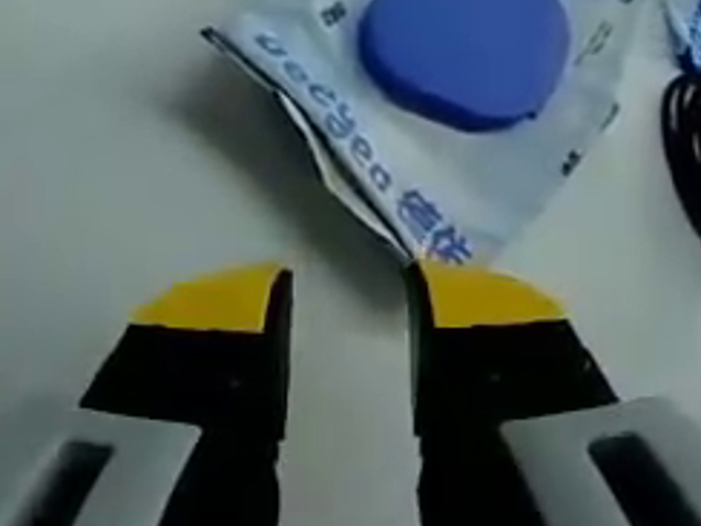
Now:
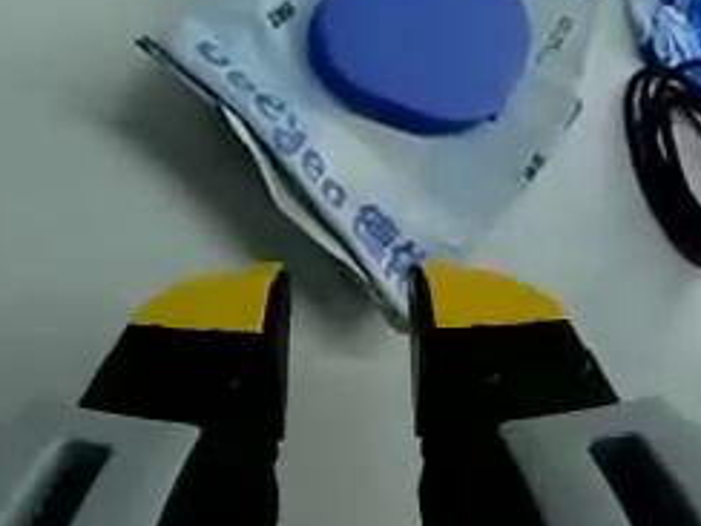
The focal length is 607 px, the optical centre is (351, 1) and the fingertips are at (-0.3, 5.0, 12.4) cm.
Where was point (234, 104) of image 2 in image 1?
[289, 91]
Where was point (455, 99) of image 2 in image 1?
[496, 97]
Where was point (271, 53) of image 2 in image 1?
[324, 48]
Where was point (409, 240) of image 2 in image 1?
[450, 225]
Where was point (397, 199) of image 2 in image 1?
[440, 186]
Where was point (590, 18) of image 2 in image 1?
[629, 24]
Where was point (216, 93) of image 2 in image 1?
[274, 80]
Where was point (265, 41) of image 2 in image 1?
[318, 38]
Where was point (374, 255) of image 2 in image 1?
[416, 238]
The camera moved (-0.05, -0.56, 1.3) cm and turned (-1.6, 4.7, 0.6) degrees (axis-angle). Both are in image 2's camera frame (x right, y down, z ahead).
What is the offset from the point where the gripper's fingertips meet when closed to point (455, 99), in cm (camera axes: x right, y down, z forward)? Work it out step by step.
Same point in image 1: (496, 97)
Lens distortion: small
With the camera's turn undone = (496, 97) rotated by (1.6, -4.7, -0.6) degrees = (445, 77)
Shift in y = 77 − 99 = -22 px
Pixels from centre = 77 − 1 = 76 px
Depth = (focal length × move down − pixels from centre × move ahead) / shift = (607 × (-0.56) − 76 × 1.3) / (-22) = (-339.92 − 98.8) / (-22) = -438.72 / (-22) = 19.9 cm
Right of the camera = (x − centre x) × depth / focal length = (455 − 351) × 19.9 / 607 = 3.4 cm
Down from the camera = (y − centre y) × depth / focal length = (99 − 1) × 19.9 / 607 = 3.2 cm
Offset = (right, down, depth) − fingertips = (3.4, 3.2, 19.9) − (-0.3, 5.0, 12.4) = (3.7, -1.8, 7.5) cm
Would the fingertips close on that exact spot? no
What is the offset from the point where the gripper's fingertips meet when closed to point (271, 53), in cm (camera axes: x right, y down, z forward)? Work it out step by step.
Same point in image 1: (324, 48)
Lens distortion: small
With the camera's turn undone = (324, 48) rotated by (1.6, -4.7, -0.6) degrees = (274, 32)
Shift in y = 32 − 53 = -21 px
Pixels from centre = 32 − 1 = 31 px
Depth = (focal length × move down − pixels from centre × move ahead) / shift = (607 × (-0.56) − 31 × 1.3) / (-21) = (-339.92 − 40.3) / (-21) = -380.22 / (-21) = 18.1 cm
Right of the camera = (x − centre x) × depth / focal length = (271 − 351) × 18.1 / 607 = -2.4 cm
Down from the camera = (y − centre y) × depth / focal length = (53 − 1) × 18.1 / 607 = 1.6 cm
Offset = (right, down, depth) − fingertips = (-2.4, 1.6, 18.1) − (-0.3, 5.0, 12.4) = (-2.1, -3.4, 5.7) cm
Would the fingertips close on that exact spot? no
